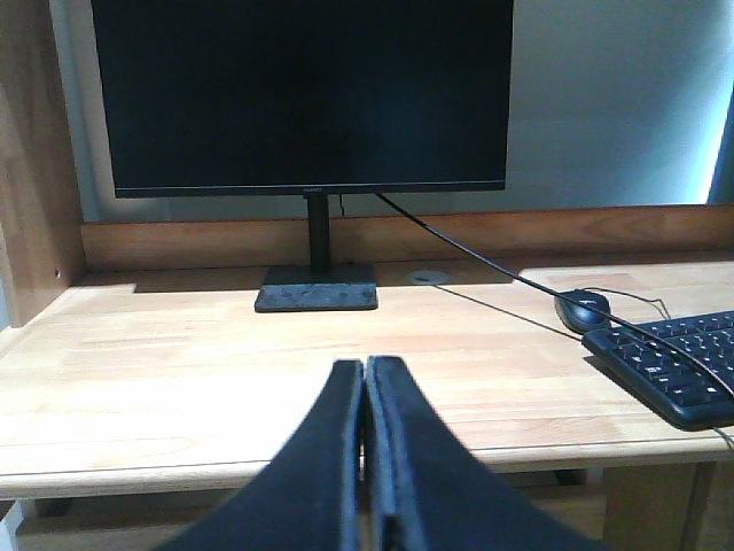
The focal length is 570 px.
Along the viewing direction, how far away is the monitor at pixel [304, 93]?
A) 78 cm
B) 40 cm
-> A) 78 cm
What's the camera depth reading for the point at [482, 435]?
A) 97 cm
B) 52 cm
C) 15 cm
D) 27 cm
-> B) 52 cm
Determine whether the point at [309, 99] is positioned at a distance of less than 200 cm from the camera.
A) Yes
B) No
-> A) Yes
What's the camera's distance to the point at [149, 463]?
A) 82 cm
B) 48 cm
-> B) 48 cm
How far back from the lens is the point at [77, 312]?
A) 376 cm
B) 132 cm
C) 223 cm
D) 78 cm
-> D) 78 cm
